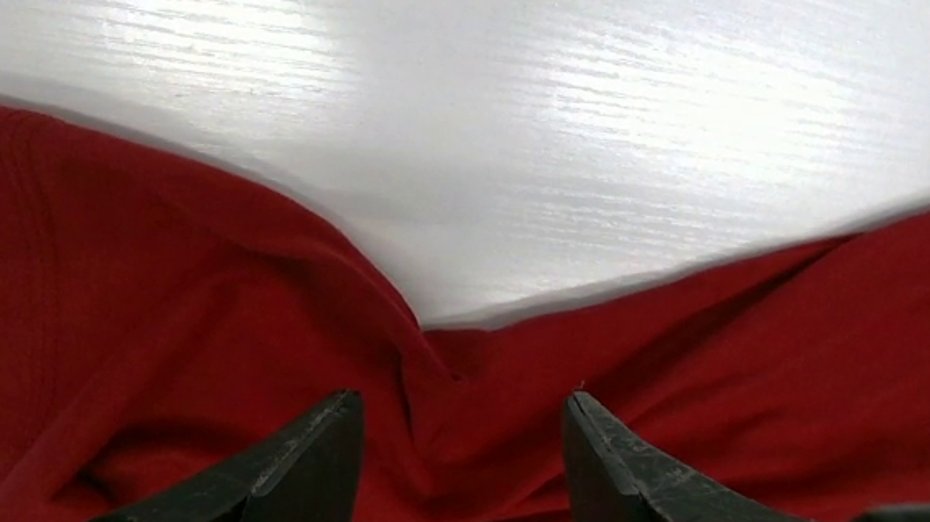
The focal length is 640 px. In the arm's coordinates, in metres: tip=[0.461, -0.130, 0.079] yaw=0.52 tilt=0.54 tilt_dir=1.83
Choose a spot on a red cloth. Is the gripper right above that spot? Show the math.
Red cloth: at (158, 308)
Spot straight below the gripper: (440, 314)
Error right in the image ≈ -0.085 m
Error up in the image ≈ 0.007 m
Image right, in the arm's axes = (cos(yaw), sin(yaw)) = (cos(0.52), sin(0.52)) = (0.868, 0.497)
Image up, in the arm's axes = (-sin(yaw), cos(yaw)) = (-0.497, 0.868)
Move = error right * image right + error up * image up = -0.085 * (0.868, 0.497) + 0.007 * (-0.497, 0.868) = (-0.077, -0.036) m
New position = tip + move = (0.461, -0.130) + (-0.077, -0.036) = (0.384, -0.166) m
Distance to move = sqrt((-0.077)^2 + (-0.036)^2) = 0.085 m
Lined up (within 0.02 m)? 0.085 >= 0.02, so no
